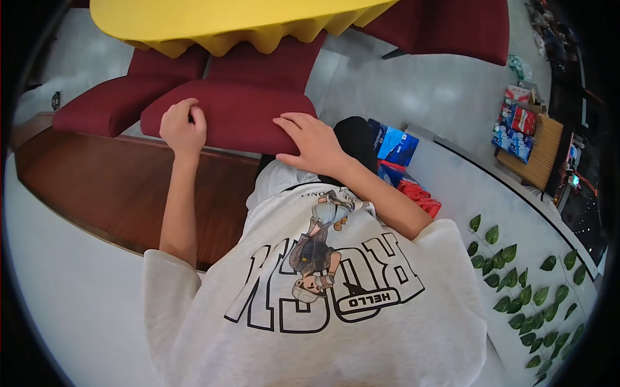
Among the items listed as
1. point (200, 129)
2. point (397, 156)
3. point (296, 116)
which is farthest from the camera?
point (397, 156)

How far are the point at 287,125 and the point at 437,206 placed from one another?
961mm

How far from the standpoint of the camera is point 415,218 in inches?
12.48

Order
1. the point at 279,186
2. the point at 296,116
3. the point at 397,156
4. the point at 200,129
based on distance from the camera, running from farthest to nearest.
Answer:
the point at 397,156
the point at 279,186
the point at 296,116
the point at 200,129

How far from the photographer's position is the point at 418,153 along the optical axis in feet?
4.04

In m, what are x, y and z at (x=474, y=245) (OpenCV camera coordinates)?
(0.783, 0.268, 0.691)

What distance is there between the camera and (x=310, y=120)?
36.2cm

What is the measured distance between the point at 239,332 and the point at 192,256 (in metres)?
0.23

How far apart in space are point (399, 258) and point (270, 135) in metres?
0.30

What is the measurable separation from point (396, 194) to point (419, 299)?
19.7 centimetres

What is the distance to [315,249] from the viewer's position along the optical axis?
24.7 cm

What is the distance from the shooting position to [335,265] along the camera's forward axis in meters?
0.23

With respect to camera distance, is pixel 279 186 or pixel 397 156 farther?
pixel 397 156

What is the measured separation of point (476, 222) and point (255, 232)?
0.97m

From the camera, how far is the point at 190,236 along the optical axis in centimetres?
31.4

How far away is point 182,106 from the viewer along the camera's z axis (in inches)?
10.29

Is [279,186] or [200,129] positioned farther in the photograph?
[279,186]

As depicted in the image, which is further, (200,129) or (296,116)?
(296,116)

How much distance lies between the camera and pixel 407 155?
1259 mm

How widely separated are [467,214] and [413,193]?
0.34 metres

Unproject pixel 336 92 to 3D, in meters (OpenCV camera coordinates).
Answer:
(0.173, -0.675, 1.254)

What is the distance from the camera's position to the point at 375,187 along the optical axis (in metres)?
0.33

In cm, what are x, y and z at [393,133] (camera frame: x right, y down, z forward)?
(52.8, -36.6, 116.8)
